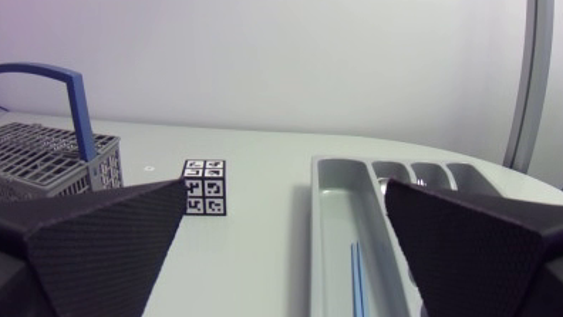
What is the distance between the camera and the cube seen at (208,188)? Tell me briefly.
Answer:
Approximately 42.3 centimetres.
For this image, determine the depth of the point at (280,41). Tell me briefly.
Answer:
73.7 centimetres.
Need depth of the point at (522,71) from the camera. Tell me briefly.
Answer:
Roughly 55.6 centimetres from the viewpoint.
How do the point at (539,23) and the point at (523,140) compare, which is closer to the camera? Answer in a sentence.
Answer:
The point at (539,23) is closest.
